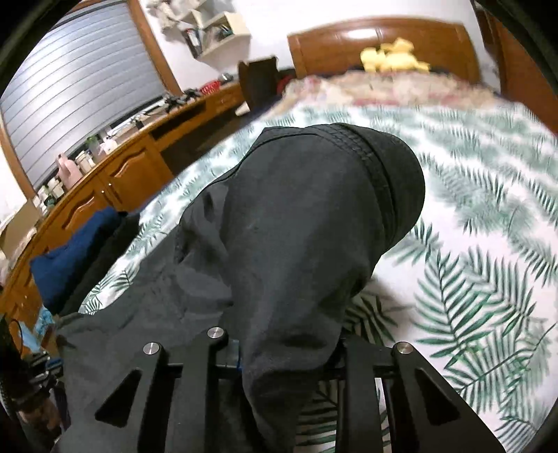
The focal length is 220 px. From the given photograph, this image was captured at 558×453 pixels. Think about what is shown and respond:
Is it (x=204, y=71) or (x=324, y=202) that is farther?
(x=204, y=71)

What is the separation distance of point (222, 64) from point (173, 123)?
952 millimetres

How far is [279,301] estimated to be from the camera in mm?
69

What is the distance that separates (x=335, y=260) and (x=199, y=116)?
145.7 centimetres

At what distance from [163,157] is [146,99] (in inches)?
27.02

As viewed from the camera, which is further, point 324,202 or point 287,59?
point 287,59

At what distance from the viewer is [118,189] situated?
0.839 metres

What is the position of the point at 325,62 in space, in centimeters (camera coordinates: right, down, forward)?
(34.6, -124.2, 117.5)

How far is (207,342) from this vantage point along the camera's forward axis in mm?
73

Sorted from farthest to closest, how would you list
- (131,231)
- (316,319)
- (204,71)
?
(204,71) > (131,231) > (316,319)

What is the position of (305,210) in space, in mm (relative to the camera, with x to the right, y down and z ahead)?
(10, -8, 75)

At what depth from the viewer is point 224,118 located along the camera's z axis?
1389 millimetres

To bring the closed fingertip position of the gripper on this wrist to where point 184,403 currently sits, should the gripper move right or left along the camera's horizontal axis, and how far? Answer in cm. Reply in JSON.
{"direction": "left", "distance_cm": 2.7}

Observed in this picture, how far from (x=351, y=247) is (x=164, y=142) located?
1284 millimetres

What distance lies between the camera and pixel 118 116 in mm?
1039

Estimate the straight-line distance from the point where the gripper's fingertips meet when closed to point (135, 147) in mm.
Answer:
1167

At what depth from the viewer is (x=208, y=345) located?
71 millimetres

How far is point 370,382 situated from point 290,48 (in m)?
1.860

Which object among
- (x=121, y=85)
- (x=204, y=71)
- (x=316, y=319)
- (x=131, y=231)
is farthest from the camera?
(x=204, y=71)

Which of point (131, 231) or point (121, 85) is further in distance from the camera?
point (121, 85)

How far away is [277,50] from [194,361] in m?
1.935

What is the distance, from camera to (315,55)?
117.1 centimetres

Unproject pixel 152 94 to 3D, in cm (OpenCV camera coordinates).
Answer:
(-97.2, -108.0, 120.7)

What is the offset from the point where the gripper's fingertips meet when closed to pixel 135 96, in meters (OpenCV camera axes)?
(-1.058, -1.052, 0.964)

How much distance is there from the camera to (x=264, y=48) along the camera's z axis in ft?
4.193

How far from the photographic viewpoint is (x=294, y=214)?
0.076m

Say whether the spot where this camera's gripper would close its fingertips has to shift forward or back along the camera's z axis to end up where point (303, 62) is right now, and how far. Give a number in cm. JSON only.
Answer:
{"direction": "forward", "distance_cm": 111.4}
